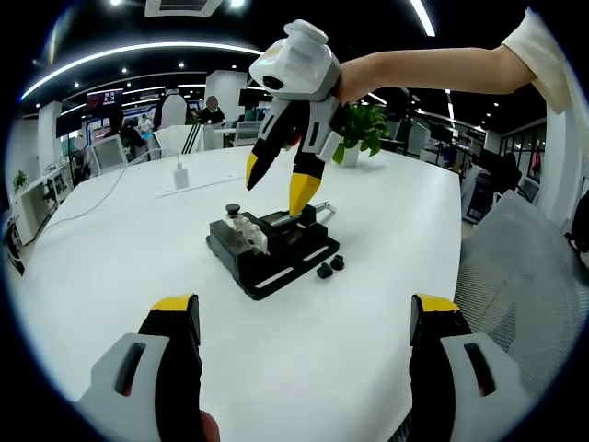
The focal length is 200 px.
[request] what depth is the vise seen at (273, 247) at
(Unit: centimetres)
[reply] 21.7 centimetres
[request] what depth is the spot at (377, 164) at
(Unit: centimetres)
[reply] 95.6 centimetres
[request] what depth is the spot at (394, 282) at
(Unit: centimetres)
[reply] 21.9 centimetres
